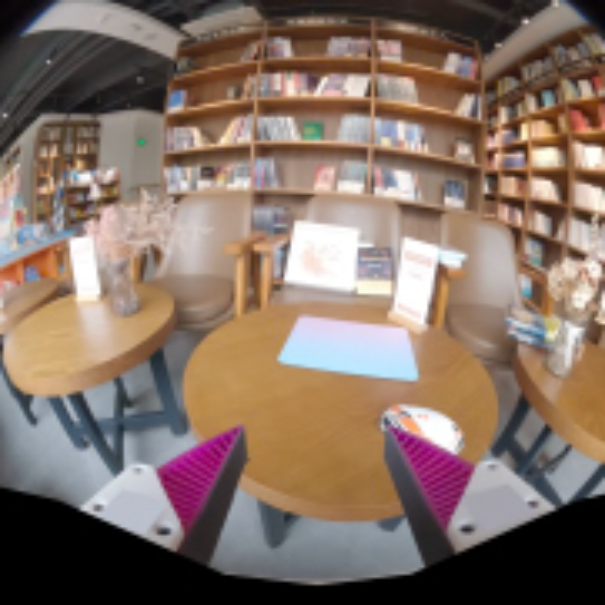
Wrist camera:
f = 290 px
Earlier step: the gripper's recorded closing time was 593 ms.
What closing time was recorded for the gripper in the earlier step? 593 ms
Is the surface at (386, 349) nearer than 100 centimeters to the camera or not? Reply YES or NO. YES
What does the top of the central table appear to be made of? Wood
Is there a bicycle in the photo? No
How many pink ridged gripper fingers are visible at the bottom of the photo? Two
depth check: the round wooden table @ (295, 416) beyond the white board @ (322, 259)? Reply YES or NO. NO
